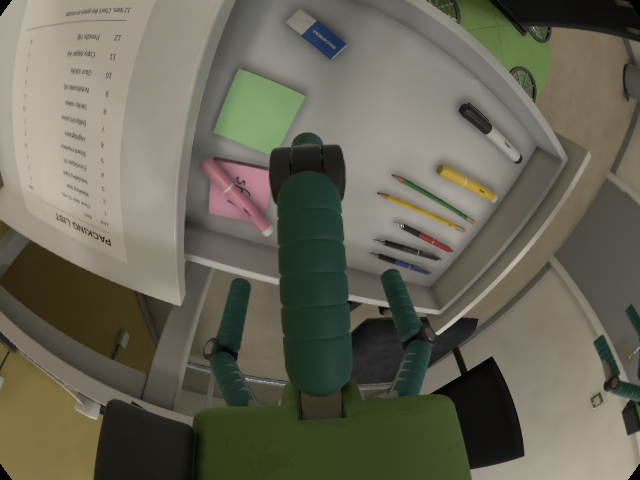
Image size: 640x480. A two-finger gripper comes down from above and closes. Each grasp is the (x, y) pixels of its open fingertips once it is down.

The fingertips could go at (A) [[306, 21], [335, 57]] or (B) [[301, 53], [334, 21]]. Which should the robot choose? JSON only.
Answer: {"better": "B", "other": "finger_hits_object"}

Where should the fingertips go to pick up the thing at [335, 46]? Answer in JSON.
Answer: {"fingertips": [[300, 50], [331, 20]]}

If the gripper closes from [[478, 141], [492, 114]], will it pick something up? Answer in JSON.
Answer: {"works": true}

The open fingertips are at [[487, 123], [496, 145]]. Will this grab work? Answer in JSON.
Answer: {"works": false, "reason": "too_narrow"}

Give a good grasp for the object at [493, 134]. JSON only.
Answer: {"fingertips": [[485, 146], [498, 124]]}

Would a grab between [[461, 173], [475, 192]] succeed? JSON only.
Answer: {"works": false, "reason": "too_narrow"}

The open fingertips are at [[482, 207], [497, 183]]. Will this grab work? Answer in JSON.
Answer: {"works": false, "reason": "off_balance"}

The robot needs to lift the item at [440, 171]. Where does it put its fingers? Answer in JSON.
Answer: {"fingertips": [[462, 193], [474, 172]]}

